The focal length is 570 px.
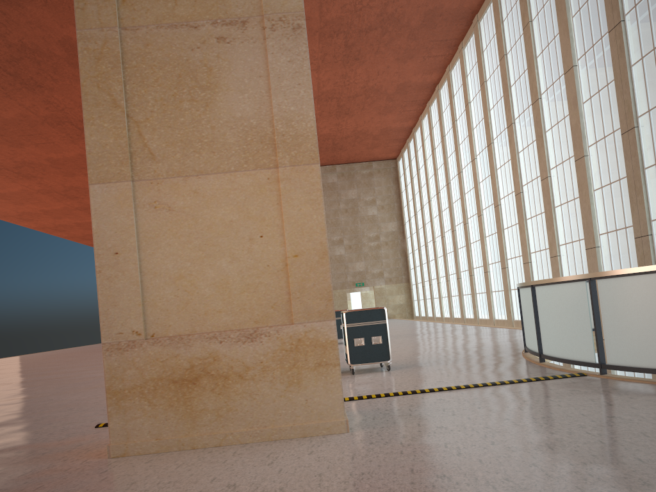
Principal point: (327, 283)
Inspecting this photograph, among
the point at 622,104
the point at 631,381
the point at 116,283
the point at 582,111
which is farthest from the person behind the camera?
the point at 582,111

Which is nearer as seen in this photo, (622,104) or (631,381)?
(631,381)

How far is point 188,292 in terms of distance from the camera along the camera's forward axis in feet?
24.2

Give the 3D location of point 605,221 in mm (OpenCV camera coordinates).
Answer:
(10168, -2269, 20803)

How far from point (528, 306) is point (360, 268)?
48.9 metres

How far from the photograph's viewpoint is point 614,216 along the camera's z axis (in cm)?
2017

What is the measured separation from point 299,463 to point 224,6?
5.92 m

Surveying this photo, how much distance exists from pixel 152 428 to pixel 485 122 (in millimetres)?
29463

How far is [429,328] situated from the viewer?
32169 millimetres

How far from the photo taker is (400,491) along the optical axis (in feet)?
15.8

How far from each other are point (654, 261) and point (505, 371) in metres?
9.76

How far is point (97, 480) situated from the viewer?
6.17m

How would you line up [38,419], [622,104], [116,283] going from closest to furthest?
[116,283] → [38,419] → [622,104]

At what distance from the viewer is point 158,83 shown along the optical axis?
7.50m

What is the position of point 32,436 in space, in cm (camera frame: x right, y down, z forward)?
(-490, 254, 939)

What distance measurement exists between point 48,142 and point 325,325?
151ft

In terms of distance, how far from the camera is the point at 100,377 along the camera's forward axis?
20411mm

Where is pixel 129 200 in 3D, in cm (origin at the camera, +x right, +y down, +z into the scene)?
(-259, -107, 738)

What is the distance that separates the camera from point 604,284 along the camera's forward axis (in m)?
9.46

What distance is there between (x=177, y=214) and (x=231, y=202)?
726mm

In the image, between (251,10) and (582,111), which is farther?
(582,111)

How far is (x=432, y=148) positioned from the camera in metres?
45.3
